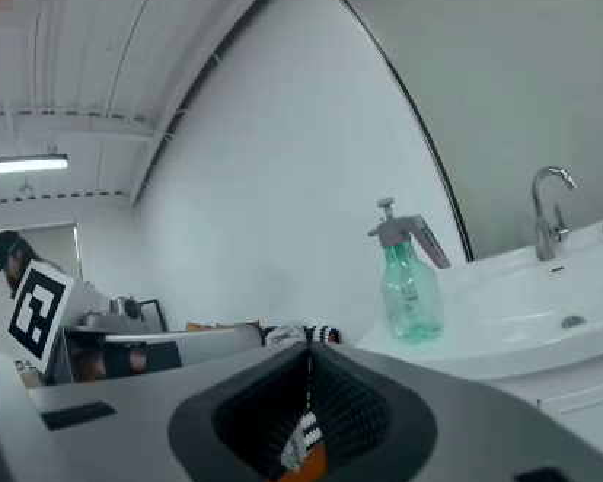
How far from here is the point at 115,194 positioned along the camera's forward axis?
3052mm

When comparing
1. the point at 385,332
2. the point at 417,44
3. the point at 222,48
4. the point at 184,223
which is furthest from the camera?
the point at 184,223

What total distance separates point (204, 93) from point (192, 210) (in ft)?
3.42

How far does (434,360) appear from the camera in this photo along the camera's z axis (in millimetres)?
294

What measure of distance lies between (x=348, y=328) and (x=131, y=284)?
11.552 feet

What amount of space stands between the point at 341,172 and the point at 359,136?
0.17 meters

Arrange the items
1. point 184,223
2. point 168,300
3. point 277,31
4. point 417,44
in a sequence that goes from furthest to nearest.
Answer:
point 168,300 → point 184,223 → point 277,31 → point 417,44

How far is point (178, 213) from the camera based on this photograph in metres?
2.12

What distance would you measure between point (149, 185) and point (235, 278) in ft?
7.68

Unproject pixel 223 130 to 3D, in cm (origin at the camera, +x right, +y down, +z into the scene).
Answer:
(-57.3, -80.6, 145.0)

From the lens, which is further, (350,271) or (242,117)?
(242,117)

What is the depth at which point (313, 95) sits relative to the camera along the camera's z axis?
0.95 meters

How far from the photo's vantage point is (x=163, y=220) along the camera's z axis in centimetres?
244.4

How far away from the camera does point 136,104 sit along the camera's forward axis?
1648 mm

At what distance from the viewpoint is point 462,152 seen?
0.73 m

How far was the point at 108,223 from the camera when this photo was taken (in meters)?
2.92

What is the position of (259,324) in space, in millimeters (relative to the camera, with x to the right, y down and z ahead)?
(-274, 550, 1395)

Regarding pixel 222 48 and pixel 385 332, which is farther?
pixel 222 48

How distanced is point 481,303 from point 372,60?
0.98 meters

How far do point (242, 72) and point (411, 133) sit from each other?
125.7 centimetres

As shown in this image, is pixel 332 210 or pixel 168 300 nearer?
pixel 332 210

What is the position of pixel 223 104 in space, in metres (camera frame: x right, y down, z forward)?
(-0.589, -1.022, 1.430)

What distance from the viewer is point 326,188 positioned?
98.1cm
